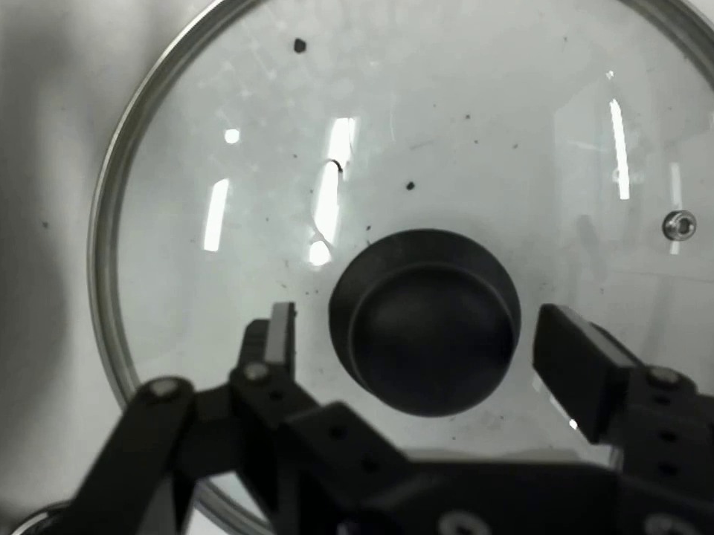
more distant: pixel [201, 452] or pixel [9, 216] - Pixel [9, 216].
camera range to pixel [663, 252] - 8.4 inches.
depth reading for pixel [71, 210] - 8.5 inches.
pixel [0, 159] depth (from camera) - 8.3 inches.
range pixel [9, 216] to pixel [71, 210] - 1.1 inches.
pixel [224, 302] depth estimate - 8.7 inches.
